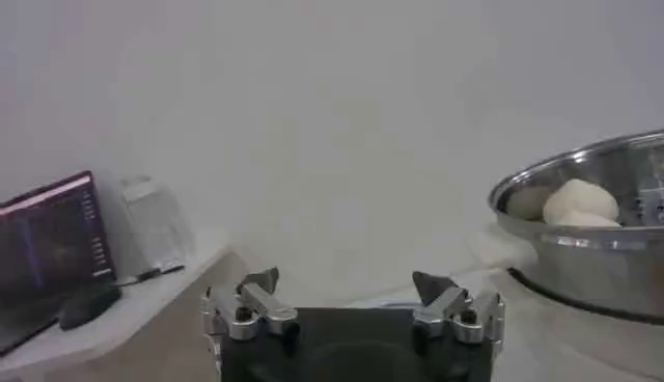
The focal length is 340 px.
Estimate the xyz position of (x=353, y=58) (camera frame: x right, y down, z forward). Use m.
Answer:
(0.044, -0.251, 0.647)

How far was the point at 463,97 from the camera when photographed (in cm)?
62.8

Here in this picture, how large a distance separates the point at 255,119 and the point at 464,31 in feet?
1.396

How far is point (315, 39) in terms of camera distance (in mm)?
652

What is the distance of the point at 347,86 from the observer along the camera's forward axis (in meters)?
0.660

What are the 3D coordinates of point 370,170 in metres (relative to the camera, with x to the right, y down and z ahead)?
(0.082, -0.041, 0.687)

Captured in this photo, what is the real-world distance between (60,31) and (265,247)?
64.5cm

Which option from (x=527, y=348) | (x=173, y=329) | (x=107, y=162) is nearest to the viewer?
(x=527, y=348)

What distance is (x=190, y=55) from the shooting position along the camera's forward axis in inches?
27.57

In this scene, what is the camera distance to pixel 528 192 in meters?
0.445

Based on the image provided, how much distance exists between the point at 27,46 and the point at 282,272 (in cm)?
75.6

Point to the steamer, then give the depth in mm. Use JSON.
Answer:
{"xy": [591, 237], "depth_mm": 248}

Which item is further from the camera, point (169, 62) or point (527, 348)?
point (169, 62)

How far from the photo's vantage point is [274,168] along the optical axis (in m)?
0.719

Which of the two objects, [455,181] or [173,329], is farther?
[173,329]

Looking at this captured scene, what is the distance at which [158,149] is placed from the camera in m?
0.751

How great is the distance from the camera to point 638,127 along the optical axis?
0.588 meters

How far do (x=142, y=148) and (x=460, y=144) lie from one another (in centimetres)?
67.2
